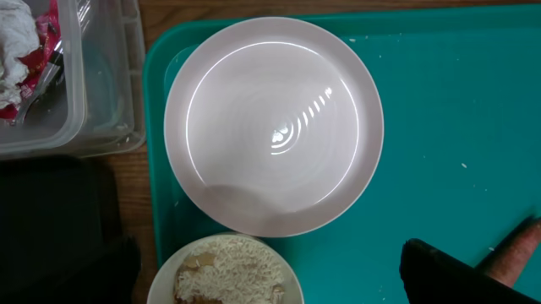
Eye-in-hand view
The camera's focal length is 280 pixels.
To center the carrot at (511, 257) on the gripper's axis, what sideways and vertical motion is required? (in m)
Right: 0.221 m, then down: 0.123 m.
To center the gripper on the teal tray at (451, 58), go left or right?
Right.
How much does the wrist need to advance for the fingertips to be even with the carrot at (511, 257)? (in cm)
Approximately 11.1 cm.
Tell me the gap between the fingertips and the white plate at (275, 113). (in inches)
Approximately 6.7 in.
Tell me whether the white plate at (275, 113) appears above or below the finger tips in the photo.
Above.
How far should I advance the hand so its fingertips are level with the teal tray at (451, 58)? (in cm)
Approximately 20.4 cm.
